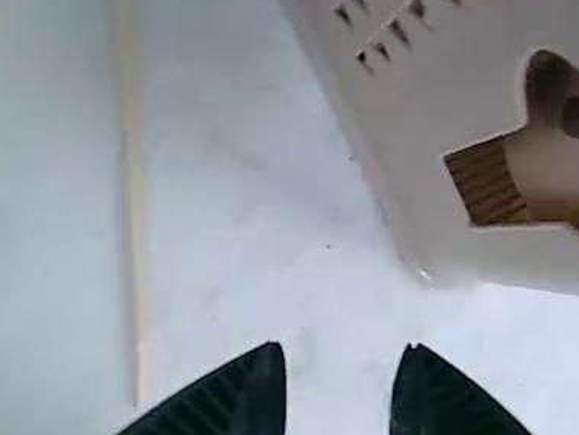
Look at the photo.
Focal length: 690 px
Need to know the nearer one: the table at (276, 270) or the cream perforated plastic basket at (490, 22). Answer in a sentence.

The cream perforated plastic basket is closest.

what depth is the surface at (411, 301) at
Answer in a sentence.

The surface at (411, 301) sits about 25.8 cm away.

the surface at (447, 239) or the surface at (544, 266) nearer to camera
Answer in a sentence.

The surface at (544, 266) is the nearer one.

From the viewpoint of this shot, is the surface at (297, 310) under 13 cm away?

No.

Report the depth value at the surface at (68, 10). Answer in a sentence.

Its depth is about 23.4 cm.

